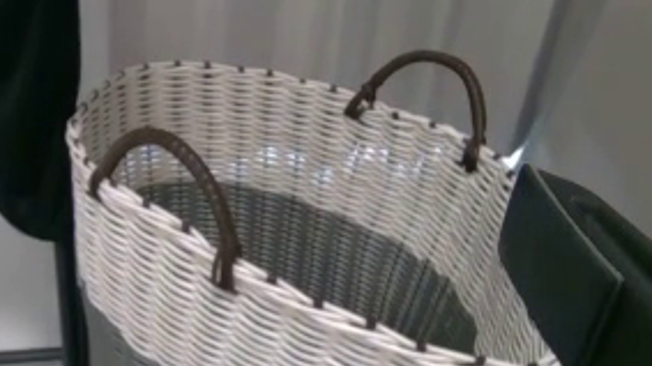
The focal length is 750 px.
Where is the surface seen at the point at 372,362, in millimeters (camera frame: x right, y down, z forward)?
(29, 120, 513)

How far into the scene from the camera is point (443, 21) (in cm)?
156.9

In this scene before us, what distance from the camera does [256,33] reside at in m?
1.453

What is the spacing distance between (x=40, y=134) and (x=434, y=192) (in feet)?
1.297

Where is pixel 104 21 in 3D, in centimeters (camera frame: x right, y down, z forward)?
(-40.1, -29.5, 132.6)

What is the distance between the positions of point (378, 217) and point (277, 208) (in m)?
0.122

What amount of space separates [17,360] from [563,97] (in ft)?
3.856

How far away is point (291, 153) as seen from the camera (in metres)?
0.862

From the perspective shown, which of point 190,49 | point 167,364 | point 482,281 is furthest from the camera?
point 190,49

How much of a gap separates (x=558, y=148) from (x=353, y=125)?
35.74 inches

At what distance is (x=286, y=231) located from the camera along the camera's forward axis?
2.945 feet

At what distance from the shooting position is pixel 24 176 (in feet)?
2.205

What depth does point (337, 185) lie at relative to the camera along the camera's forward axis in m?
0.853

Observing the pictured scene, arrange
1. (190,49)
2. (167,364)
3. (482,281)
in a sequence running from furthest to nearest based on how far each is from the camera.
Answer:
(190,49), (482,281), (167,364)

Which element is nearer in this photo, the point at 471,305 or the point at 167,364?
the point at 167,364

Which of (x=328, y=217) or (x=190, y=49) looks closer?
(x=328, y=217)

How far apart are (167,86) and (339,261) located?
0.282 meters

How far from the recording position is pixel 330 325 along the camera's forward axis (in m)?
0.504

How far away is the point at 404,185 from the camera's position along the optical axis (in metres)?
0.815

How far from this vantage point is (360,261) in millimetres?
871

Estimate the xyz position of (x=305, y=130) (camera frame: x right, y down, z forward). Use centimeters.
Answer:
(-2.6, -5.8, 84.4)

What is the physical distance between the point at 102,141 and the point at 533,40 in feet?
3.861
